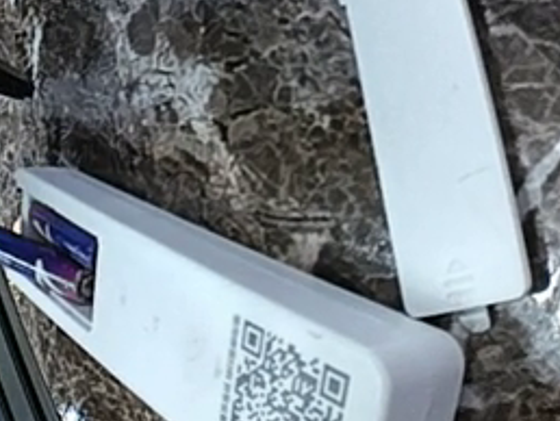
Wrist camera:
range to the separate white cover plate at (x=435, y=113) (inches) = 5
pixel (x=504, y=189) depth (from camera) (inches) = 4
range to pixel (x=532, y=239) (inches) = 4
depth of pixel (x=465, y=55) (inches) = 4
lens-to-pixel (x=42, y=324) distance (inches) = 10
